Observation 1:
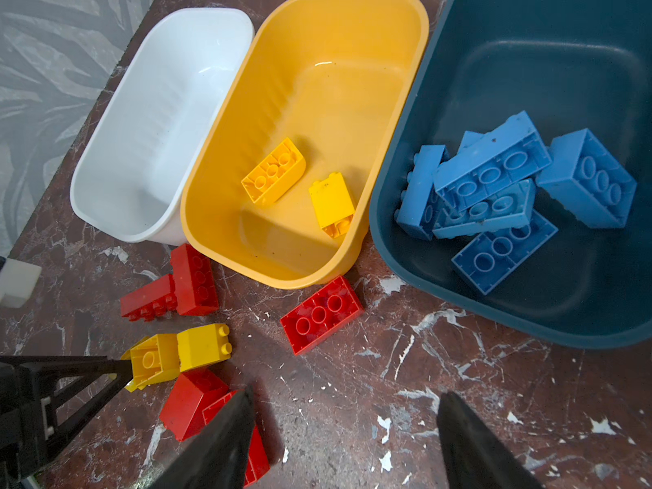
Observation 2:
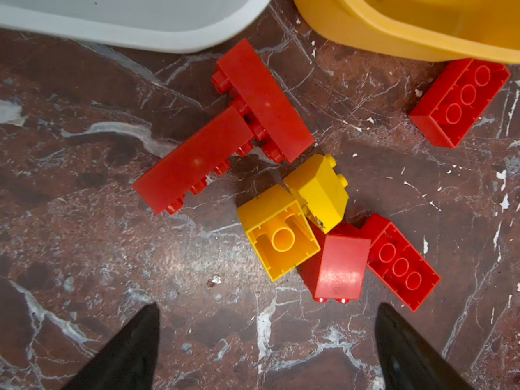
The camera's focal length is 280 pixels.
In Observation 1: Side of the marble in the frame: right.
